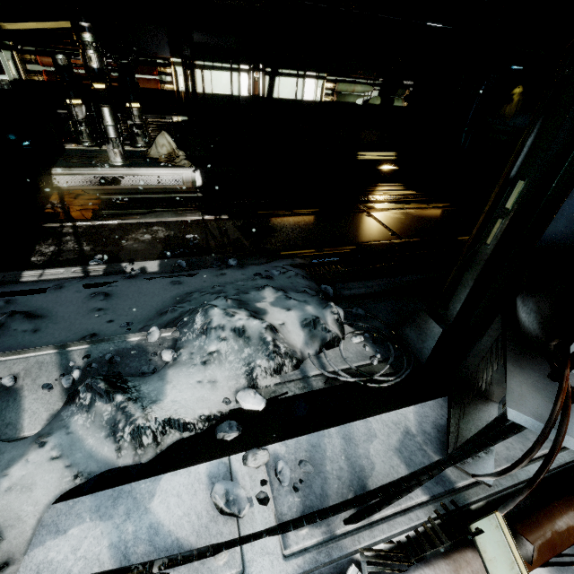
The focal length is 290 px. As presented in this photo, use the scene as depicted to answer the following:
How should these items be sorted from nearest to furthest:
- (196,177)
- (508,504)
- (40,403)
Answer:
(508,504) → (40,403) → (196,177)

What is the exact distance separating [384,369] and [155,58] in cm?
873

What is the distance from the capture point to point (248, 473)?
5.47 feet

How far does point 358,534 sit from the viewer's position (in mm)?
1475

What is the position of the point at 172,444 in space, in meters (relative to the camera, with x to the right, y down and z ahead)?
(-0.70, 0.97, 1.76)

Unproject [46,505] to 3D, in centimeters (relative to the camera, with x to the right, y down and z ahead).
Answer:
(-123, 112, 147)

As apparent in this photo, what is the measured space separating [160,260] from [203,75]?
5.87 m

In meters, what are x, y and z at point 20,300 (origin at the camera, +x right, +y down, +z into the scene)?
(-3.05, 0.16, 3.28)

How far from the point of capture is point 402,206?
686 cm

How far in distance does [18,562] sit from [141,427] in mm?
677

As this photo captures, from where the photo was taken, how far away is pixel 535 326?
4.24 feet

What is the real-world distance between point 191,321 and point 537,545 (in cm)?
256

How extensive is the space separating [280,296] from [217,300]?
65cm

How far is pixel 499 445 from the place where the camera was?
1.91 m

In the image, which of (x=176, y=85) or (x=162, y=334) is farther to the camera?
(x=176, y=85)

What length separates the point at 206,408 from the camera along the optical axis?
74.9 inches

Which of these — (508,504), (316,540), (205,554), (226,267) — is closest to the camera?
(508,504)

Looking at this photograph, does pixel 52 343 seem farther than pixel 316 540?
Yes

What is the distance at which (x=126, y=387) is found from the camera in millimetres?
1895

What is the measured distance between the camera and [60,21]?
223 inches

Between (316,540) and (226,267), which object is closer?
(316,540)

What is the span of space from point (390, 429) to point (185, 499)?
52.1 inches

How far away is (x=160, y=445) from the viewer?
68.2 inches
